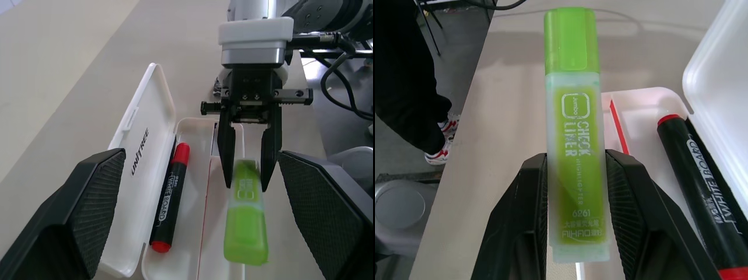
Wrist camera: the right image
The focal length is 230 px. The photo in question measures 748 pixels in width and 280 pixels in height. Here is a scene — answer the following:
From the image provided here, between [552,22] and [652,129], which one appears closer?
[552,22]

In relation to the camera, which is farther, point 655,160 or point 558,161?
point 655,160

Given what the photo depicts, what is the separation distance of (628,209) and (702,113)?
0.420ft

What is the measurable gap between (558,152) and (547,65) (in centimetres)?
3.8

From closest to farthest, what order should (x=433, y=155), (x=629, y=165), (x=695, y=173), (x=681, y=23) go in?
(x=629, y=165) → (x=695, y=173) → (x=681, y=23) → (x=433, y=155)

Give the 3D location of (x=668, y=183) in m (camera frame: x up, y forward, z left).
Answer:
(-0.029, 0.157, -0.075)

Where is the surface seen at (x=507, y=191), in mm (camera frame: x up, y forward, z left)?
(-16, 69, 15)

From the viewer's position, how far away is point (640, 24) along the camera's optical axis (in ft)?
0.85

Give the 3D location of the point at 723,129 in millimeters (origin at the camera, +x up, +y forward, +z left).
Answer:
(7, 147, -106)

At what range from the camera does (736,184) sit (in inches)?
5.26

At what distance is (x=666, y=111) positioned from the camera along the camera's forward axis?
186 millimetres

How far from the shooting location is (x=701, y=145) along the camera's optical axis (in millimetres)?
156

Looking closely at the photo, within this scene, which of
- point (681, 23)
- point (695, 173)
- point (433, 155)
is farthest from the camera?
point (433, 155)

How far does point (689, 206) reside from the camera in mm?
143

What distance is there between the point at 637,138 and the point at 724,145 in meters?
0.06

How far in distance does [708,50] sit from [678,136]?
61 mm

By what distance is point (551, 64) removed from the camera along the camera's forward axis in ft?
0.32

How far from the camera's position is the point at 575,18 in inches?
3.92

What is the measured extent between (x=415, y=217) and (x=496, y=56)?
0.25m

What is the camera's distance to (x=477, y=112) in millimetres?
199

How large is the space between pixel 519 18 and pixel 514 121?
16.6 centimetres

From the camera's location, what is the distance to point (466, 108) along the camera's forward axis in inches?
8.02

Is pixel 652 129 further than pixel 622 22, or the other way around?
pixel 622 22
